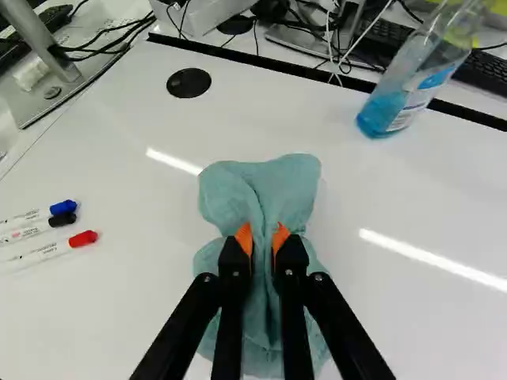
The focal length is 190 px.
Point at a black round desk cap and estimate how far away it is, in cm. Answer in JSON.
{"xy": [238, 24], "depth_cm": 45.2}
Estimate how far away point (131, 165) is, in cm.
30.4
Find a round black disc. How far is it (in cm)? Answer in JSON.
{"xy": [191, 82], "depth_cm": 37.9}
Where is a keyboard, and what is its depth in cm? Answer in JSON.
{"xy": [386, 35], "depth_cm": 38.4}
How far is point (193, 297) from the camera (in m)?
0.110
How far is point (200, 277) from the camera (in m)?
0.123
